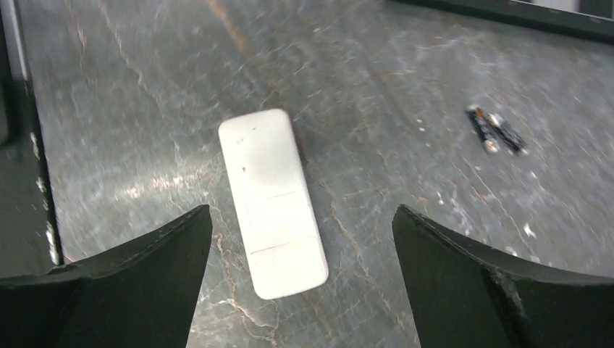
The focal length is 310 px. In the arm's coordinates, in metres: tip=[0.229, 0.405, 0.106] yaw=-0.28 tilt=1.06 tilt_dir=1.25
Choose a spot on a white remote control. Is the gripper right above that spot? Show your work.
White remote control: pixel (282, 242)
Going straight down, the gripper lands at: (294, 216)
Gap right in the picture ≈ -0.008 m
Gap up in the picture ≈ -0.018 m
Picture right, in the arm's axes = (cos(yaw), sin(yaw)) = (cos(-0.28), sin(-0.28)) = (0.961, -0.276)
Picture up, in the arm's axes = (-sin(yaw), cos(yaw)) = (0.276, 0.961)
Move = gap right · picture right + gap up · picture up = -0.008 · (0.961, -0.276) + (-0.018) · (0.276, 0.961) = (-0.013, -0.015) m
New position = tip + move = (0.229, 0.405) + (-0.013, -0.015) = (0.216, 0.390) m
Distance to move = √((-0.013)² + (-0.015)²) = 0.01985 m
Lined up (within 0.02 m)? 0.01985 < 0.02, so yes
